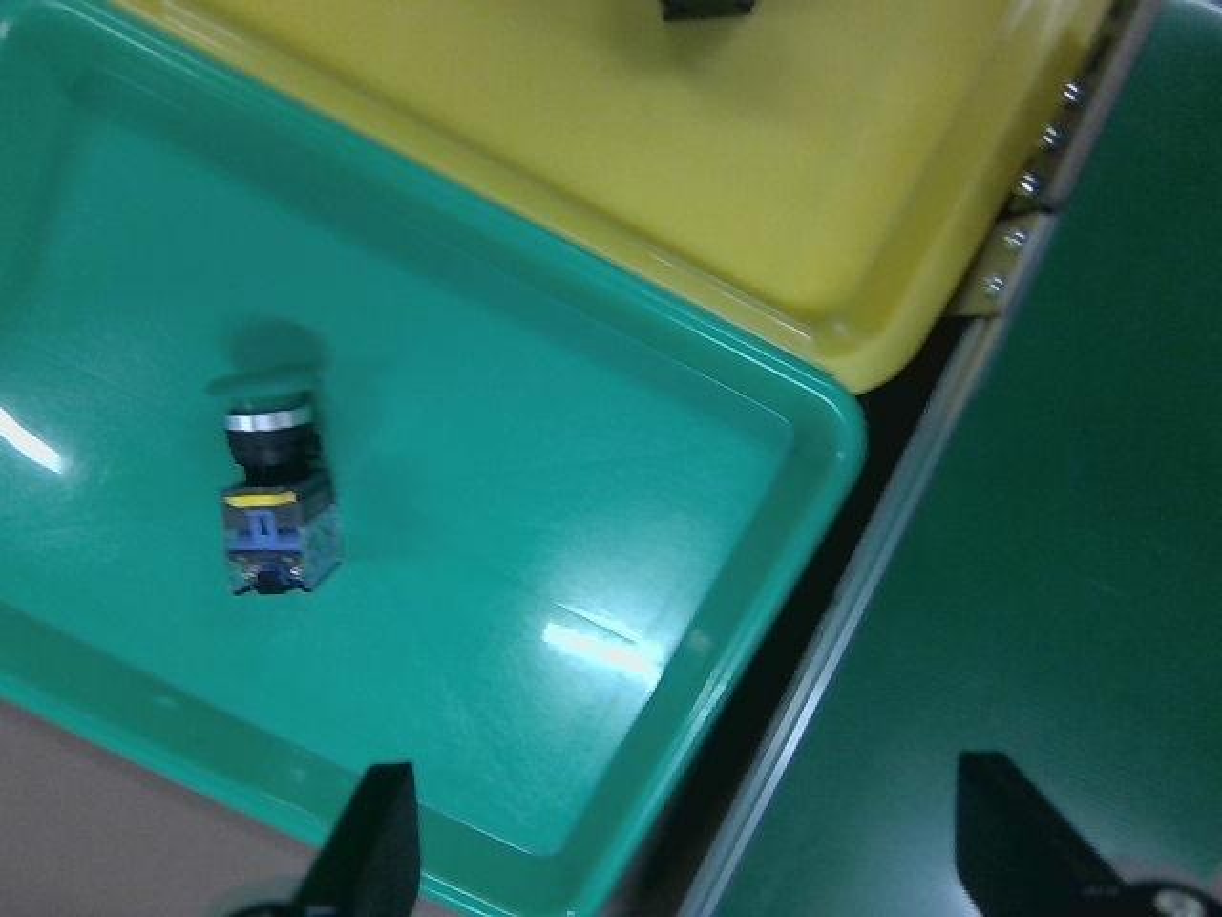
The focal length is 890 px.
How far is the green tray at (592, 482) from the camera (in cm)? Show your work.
Physical size ~ 24.9 cm
Edge pixels: (156, 769), (454, 186)
Apparent size = sqrt((454 - 156)**2 + (769 - 186)**2) = 655 px
Depth = focal length * physical size / apparent size = 890 * 24.9 / 655 = 33.8 cm
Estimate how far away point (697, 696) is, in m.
0.333
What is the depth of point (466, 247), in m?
0.319
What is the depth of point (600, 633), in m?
0.352
